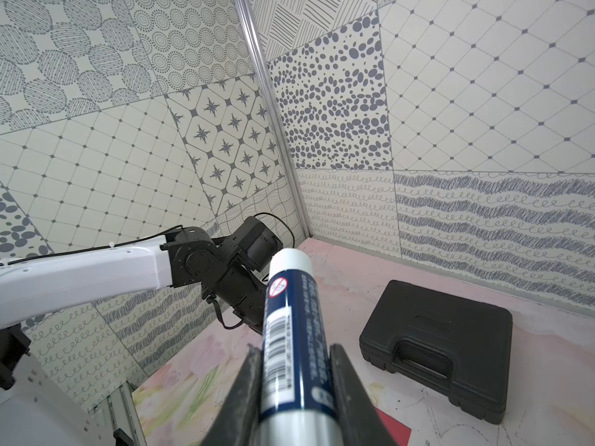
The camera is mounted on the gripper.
(1) If you measured from the camera, would the spot at pixel column 157, row 304 or the spot at pixel column 452, row 120 be closer?
Solution: spot at pixel column 452, row 120
(2) What's the camera's distance to the spot at pixel column 30, row 285? Report lengths in millimetres. Number only.
Solution: 250
(3) Would the spot at pixel column 410, row 155 be more than 300 mm from the camera in this shot? Yes or no?
Solution: yes
(4) Please identify which of the spot at pixel column 128, row 343 and the spot at pixel column 311, row 199 is nearest the camera.
Solution: spot at pixel column 128, row 343
(5) Depth of the spot at pixel column 242, row 45 from the viewer? Report lengths in millimetres. Number only.
Solution: 751
